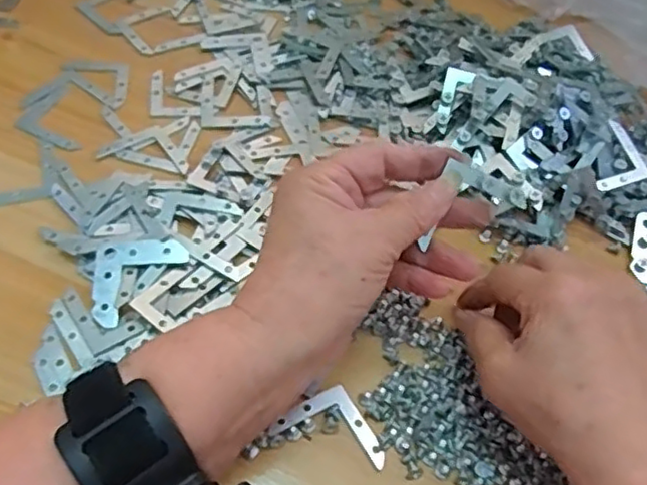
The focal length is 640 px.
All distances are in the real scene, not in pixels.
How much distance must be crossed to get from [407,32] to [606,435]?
0.332 m

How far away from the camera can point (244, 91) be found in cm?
42.2

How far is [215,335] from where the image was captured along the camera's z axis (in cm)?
23.6

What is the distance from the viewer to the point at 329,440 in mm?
292

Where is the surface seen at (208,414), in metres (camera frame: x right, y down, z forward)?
(-0.041, 0.061, 0.229)

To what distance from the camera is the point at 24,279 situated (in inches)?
12.80

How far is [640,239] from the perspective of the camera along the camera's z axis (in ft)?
1.250

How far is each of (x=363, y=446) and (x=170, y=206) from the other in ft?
0.535

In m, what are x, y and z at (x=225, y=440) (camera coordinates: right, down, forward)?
(-0.037, 0.074, 0.241)

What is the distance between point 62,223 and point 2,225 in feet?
0.101

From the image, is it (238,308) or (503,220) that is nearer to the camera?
(238,308)

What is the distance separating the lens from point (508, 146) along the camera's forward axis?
15.20 inches

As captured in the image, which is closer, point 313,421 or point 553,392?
point 553,392

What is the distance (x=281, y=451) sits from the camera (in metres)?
0.287

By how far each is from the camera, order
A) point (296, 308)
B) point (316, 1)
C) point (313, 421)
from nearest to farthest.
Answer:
1. point (296, 308)
2. point (313, 421)
3. point (316, 1)

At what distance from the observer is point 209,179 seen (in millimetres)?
371

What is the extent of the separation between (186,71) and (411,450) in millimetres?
279

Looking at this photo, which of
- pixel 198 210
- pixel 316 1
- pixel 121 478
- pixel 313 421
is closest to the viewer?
pixel 121 478

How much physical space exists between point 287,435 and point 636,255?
0.757 ft

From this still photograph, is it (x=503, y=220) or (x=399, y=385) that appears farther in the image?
(x=503, y=220)

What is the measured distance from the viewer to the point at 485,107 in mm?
395

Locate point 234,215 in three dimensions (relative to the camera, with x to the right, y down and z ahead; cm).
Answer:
(-4.9, -1.5, 35.3)

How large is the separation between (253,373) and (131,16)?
0.328m
